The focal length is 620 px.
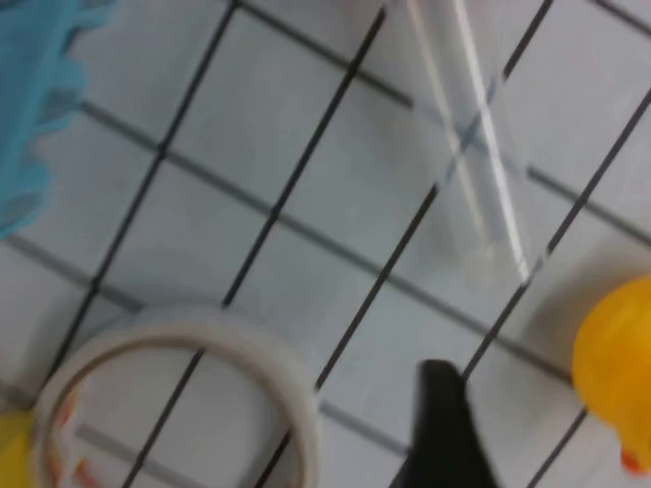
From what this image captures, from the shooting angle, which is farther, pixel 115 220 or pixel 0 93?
pixel 115 220

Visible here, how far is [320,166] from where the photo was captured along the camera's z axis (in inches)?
7.63

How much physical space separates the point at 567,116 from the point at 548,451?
0.356ft

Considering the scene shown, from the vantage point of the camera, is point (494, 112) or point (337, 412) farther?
point (337, 412)

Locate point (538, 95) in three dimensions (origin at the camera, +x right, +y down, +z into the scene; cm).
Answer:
(6.3, -4.6, 18.6)

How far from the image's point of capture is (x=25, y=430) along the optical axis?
0.198m

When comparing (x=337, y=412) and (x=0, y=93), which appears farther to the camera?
(x=337, y=412)

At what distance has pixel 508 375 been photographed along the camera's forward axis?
202 mm

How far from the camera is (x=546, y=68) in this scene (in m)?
0.184

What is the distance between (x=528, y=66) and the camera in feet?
0.605

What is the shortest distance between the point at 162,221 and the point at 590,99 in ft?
0.448

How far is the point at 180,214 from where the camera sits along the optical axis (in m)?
0.199

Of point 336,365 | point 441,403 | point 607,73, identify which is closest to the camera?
point 441,403

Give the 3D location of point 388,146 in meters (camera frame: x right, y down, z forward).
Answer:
(0.019, -0.032, 0.191)

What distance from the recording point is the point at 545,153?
0.618 feet

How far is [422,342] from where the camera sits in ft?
0.662

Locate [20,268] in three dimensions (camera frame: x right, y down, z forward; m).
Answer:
(-0.101, 0.007, 0.206)

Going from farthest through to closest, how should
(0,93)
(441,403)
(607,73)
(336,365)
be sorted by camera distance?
(336,365), (607,73), (0,93), (441,403)

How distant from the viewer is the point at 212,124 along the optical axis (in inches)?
7.64

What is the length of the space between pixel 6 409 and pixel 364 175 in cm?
14.6

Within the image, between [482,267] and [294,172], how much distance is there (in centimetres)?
6.7

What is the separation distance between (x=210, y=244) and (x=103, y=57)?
0.217 ft

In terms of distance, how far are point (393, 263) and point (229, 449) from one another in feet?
0.280
